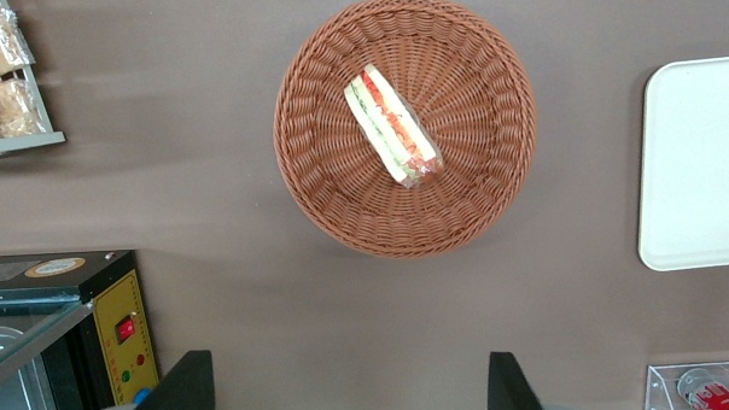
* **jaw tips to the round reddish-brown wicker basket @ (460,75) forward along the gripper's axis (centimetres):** 41
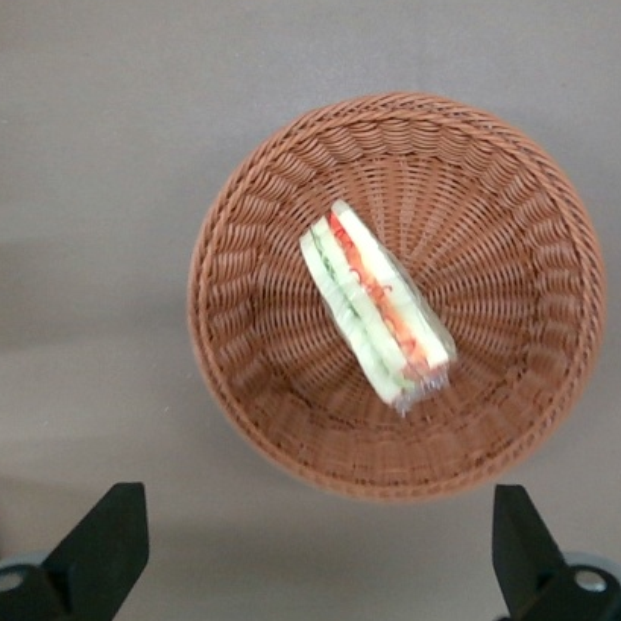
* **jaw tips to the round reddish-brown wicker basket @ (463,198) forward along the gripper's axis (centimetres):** 29
